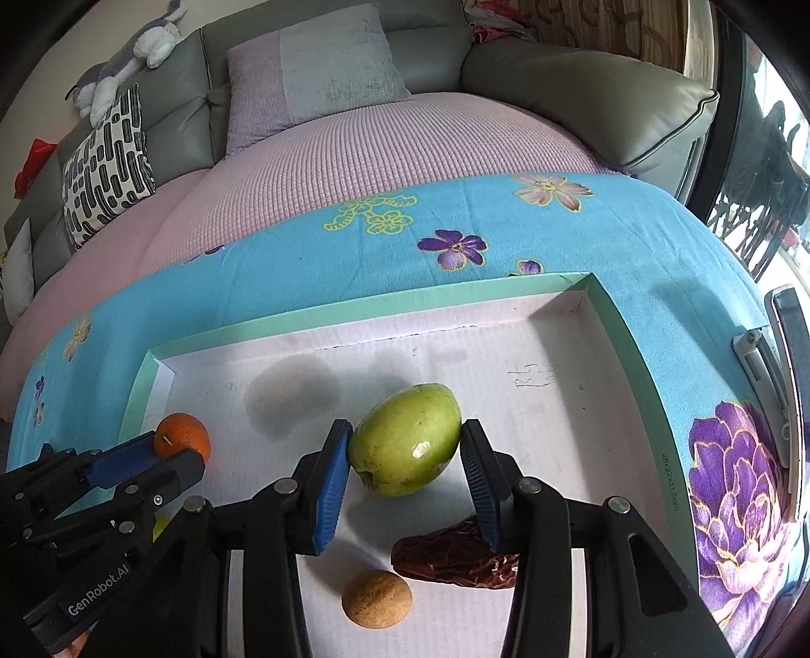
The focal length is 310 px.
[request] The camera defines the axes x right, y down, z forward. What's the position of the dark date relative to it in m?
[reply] (0.017, 0.070, 0.087)
